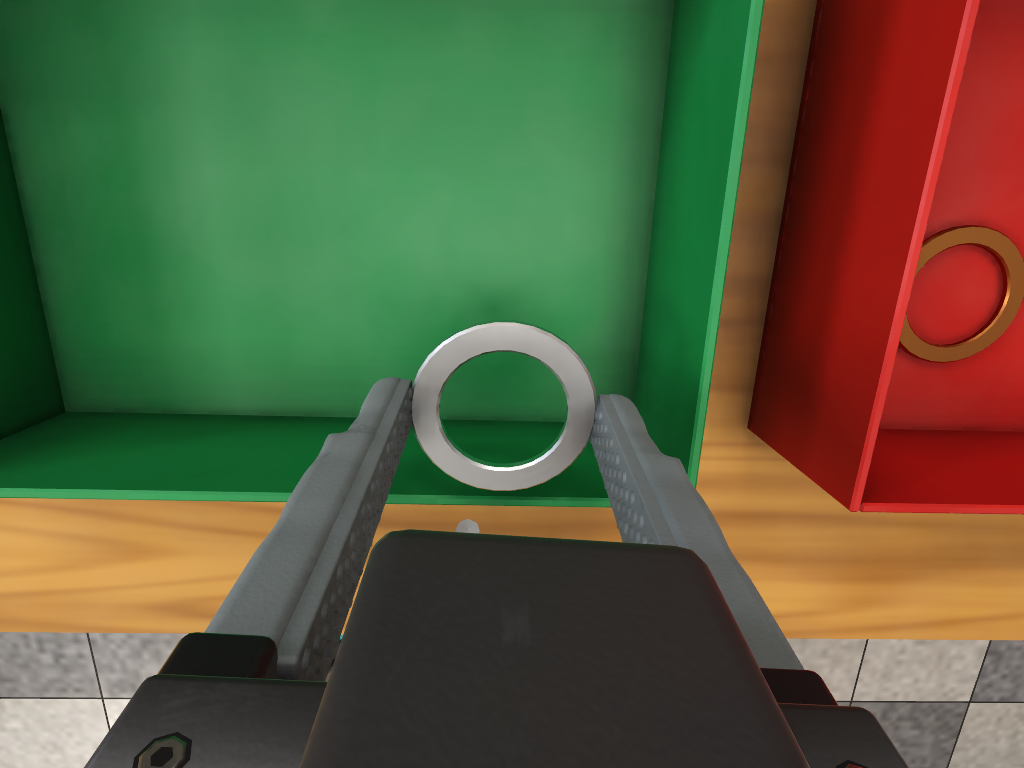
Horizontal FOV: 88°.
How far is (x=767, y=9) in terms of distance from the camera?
236mm

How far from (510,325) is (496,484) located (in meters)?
0.054

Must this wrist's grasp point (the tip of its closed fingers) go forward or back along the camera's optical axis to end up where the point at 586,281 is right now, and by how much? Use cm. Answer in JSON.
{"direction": "forward", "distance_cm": 9.3}

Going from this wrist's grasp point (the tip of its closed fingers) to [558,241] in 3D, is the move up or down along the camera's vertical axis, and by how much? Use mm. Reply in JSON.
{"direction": "up", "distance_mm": 77}

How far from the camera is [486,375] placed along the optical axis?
0.897 ft

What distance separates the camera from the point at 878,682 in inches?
51.08

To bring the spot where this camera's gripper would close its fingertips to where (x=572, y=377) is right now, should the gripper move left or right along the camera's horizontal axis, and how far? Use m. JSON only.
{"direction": "right", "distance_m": 0.021}

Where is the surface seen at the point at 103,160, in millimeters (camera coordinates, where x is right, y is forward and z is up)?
(-185, 241, 101)

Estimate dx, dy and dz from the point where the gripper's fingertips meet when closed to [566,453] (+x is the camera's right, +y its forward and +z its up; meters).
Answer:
(0.020, 0.002, -0.014)

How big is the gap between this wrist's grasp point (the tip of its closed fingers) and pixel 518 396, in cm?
10.9

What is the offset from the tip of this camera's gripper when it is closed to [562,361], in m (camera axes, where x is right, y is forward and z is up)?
(0.018, -0.010, 0.015)

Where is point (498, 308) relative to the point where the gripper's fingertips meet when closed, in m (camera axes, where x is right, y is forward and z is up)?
(-0.004, 0.096, 0.046)

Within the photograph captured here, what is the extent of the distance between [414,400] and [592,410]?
0.055 m

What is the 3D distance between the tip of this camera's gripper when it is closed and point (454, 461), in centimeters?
2.3

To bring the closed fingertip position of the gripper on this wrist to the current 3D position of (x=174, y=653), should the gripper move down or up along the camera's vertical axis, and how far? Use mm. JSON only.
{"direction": "down", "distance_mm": 26}

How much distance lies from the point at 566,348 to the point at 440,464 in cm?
5.5

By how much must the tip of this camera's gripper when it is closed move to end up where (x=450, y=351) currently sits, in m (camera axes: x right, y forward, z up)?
(-0.015, -0.012, 0.018)

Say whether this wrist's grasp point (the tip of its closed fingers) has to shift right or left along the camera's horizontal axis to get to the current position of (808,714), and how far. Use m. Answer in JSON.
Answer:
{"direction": "right", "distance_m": 0.036}

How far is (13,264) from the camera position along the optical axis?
241 mm

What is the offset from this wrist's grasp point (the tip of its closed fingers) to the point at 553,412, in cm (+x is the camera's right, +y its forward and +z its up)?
(2.4, 11.2, -0.7)
